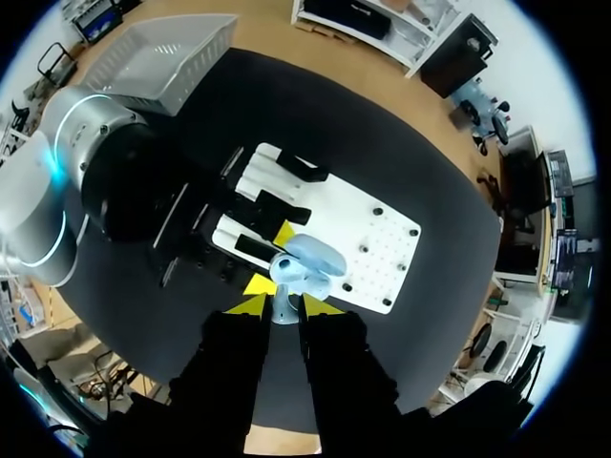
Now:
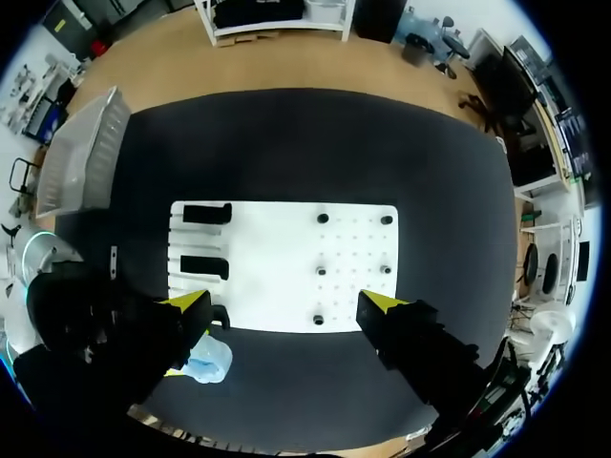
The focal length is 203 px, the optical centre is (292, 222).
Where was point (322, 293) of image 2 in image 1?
[356, 266]
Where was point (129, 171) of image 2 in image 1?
[217, 93]
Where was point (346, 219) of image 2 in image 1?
[390, 220]
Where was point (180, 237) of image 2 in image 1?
[258, 174]
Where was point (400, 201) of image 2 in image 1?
[423, 226]
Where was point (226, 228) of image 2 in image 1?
[306, 185]
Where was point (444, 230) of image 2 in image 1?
[442, 259]
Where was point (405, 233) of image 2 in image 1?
[419, 250]
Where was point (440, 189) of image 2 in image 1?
[449, 230]
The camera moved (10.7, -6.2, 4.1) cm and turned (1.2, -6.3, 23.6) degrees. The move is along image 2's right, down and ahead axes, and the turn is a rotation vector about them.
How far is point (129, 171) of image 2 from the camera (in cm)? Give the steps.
In image 1: (217, 93)
Lens distortion: too large to triangulate
Estimated depth ≈ 25.4 cm
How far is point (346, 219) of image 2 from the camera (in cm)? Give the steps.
In image 1: (390, 220)
Lens distortion: too large to triangulate
Estimated depth ≈ 23.4 cm
